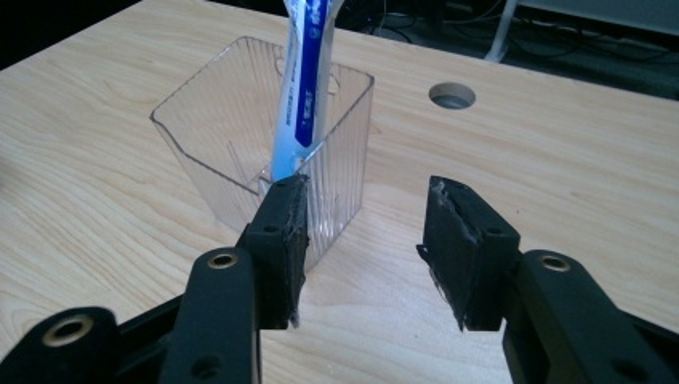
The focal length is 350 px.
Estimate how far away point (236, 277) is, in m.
0.06
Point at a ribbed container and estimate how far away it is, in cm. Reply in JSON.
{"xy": [215, 119], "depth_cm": 24.5}
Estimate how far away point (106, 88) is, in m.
0.42
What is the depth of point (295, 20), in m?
0.17
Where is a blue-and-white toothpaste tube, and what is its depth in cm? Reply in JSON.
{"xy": [300, 127], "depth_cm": 19.4}
